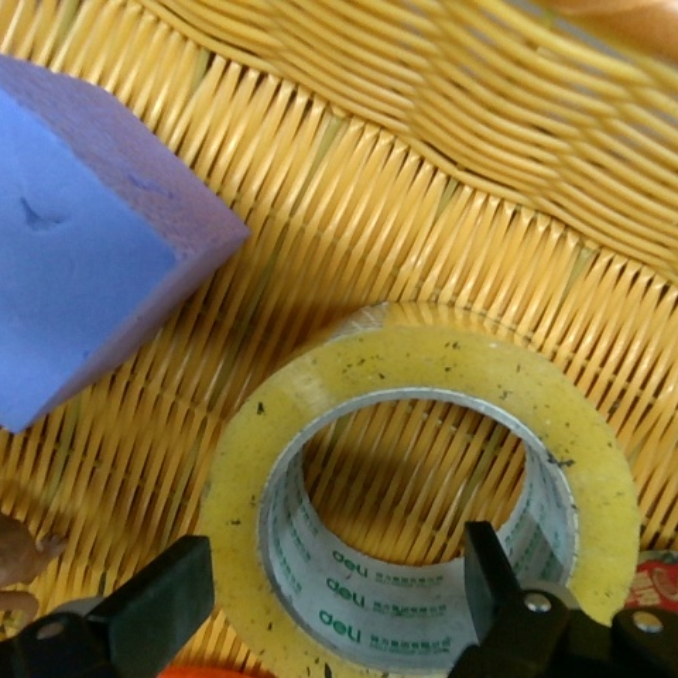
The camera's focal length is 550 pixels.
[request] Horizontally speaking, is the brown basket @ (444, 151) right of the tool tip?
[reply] yes
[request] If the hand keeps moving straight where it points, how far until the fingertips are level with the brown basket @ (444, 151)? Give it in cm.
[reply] 0.6
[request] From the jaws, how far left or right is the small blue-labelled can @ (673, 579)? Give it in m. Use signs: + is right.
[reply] 0.098
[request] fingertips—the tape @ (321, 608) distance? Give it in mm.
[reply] 20
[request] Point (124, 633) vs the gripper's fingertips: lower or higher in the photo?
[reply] lower
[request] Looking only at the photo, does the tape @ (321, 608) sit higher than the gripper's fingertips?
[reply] no
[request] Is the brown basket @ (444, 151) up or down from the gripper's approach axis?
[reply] up
